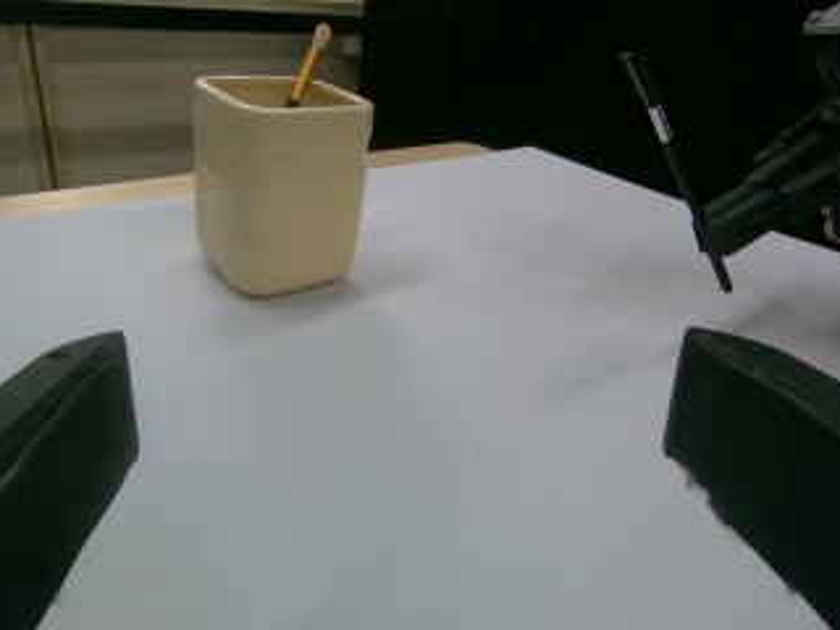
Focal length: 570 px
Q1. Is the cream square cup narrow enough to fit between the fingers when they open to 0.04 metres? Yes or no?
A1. No

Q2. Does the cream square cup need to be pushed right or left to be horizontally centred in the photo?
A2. right

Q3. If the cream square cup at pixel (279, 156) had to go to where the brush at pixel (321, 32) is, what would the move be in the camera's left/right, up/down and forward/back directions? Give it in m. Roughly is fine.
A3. 0.02 to the right, 0.09 up, 0.06 forward

